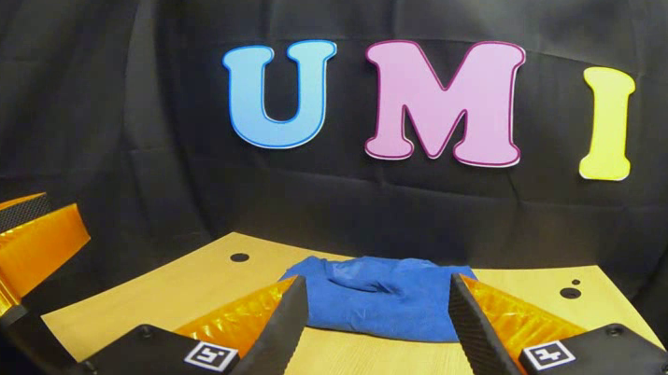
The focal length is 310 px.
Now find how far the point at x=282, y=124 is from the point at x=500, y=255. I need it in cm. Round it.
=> 66 centimetres
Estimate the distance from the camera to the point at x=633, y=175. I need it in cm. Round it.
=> 47 centimetres
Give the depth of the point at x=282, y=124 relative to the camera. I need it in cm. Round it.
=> 71 centimetres
